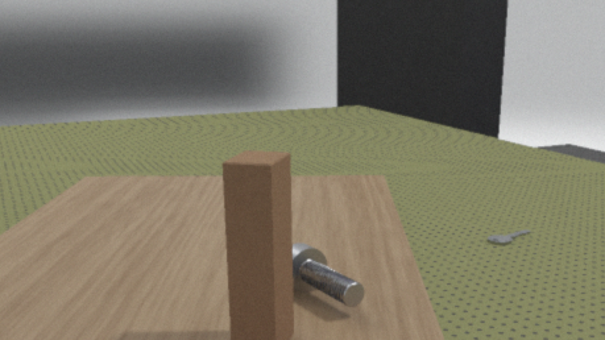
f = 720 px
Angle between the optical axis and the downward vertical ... 78 degrees
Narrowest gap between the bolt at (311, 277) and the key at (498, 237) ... 6.6 inches
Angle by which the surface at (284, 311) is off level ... 90 degrees
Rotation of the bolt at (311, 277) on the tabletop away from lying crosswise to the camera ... 59 degrees
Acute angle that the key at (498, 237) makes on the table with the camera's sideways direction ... 37 degrees
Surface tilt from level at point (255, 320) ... 90 degrees
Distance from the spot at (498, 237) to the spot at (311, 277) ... 7.9 inches
